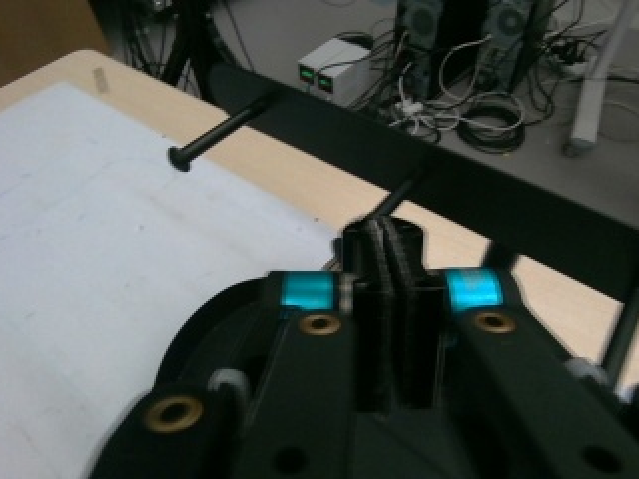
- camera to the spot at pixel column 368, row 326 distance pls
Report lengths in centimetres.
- 8.3 centimetres
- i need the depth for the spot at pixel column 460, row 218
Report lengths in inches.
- 5.5 inches
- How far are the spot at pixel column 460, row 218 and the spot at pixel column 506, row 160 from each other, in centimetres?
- 136.6 centimetres
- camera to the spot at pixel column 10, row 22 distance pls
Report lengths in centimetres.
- 145.2 centimetres
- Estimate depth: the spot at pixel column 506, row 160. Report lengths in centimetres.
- 136.4 centimetres
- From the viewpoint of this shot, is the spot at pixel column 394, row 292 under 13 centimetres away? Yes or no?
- yes
